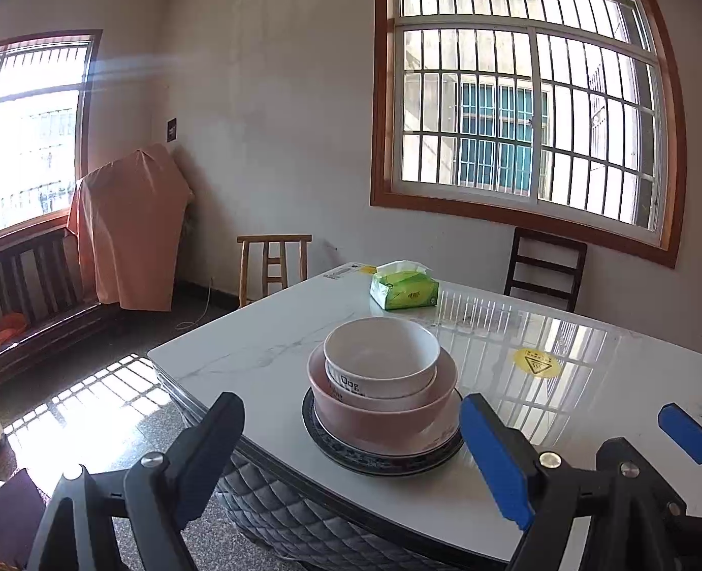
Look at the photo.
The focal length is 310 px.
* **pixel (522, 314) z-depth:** 68.2 centimeters
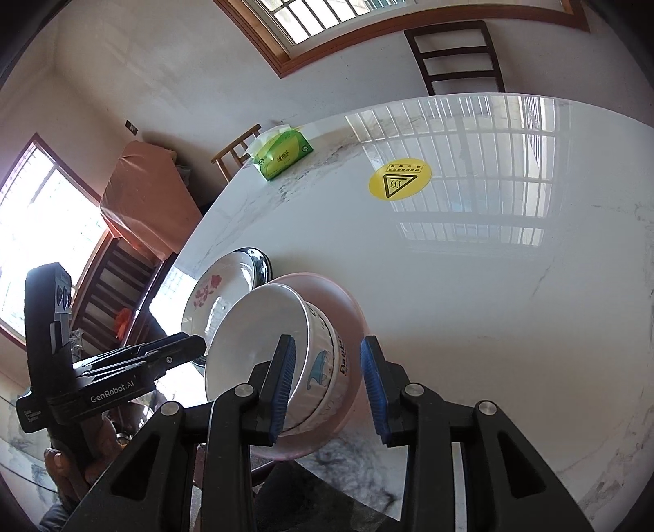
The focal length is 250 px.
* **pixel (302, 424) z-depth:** 12.7 centimeters
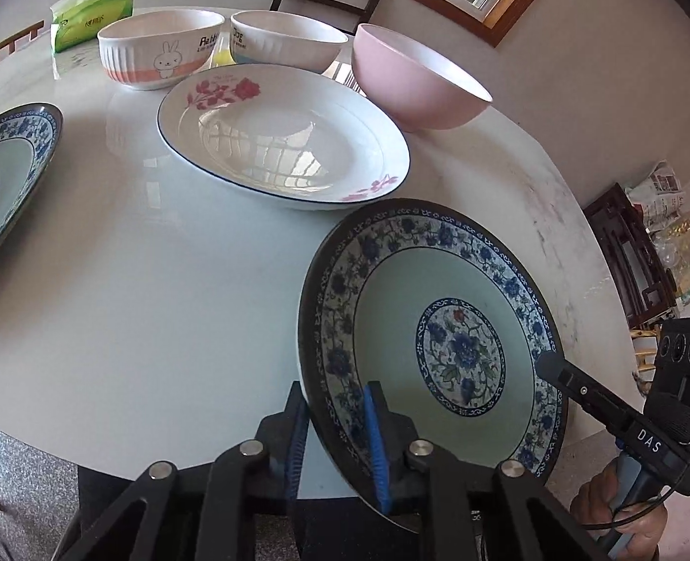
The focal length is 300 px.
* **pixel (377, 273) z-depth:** 15.7 centimeters
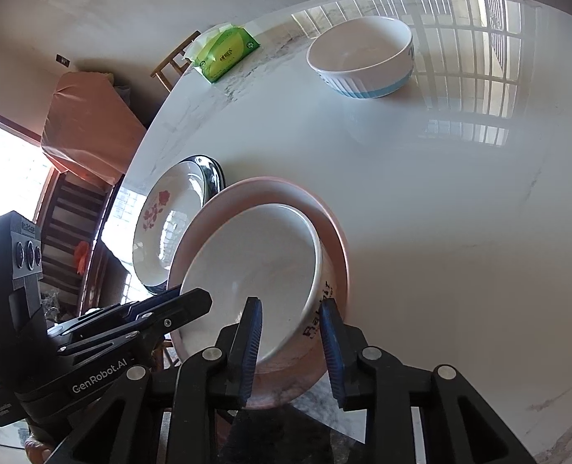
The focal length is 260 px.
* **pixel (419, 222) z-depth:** 18.0 centimeters
